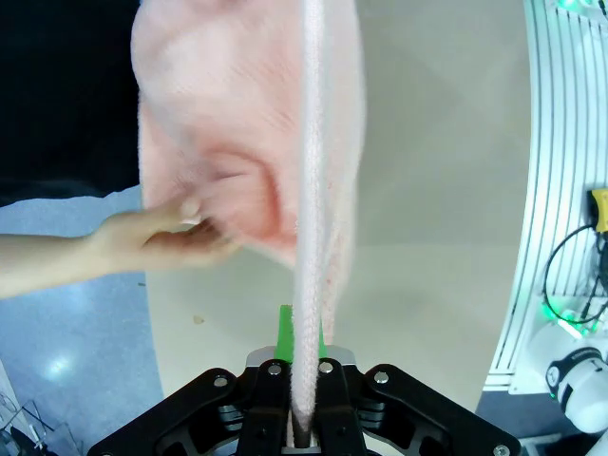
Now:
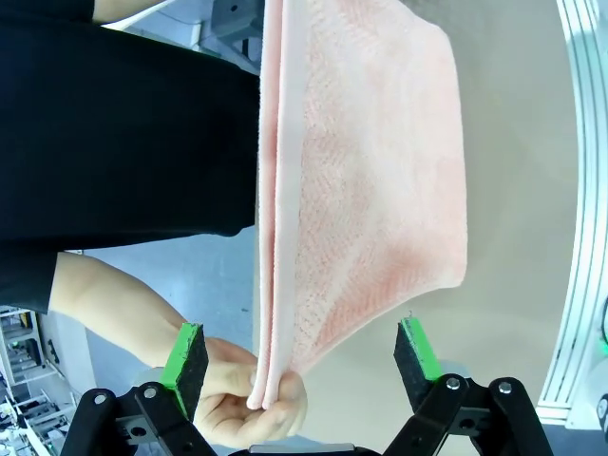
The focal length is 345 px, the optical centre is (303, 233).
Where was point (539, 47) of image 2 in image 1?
out of view
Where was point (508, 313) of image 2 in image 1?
[452, 285]
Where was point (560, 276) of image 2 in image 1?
[510, 242]
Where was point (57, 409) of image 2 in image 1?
out of view
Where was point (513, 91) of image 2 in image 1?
[460, 33]
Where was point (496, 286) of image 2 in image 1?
[438, 255]
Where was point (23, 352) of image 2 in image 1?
out of view
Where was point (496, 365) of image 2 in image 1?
[440, 342]
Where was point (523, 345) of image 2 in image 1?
[470, 318]
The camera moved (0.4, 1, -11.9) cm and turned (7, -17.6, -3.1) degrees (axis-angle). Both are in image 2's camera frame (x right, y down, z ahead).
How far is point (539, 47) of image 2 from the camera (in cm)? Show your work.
In image 1: out of view, so can't triangulate
Depth ≈ 41.8 cm
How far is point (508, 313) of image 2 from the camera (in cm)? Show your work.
In image 1: (452, 285)
Lens distortion: too large to triangulate
Depth ≈ 48.4 cm
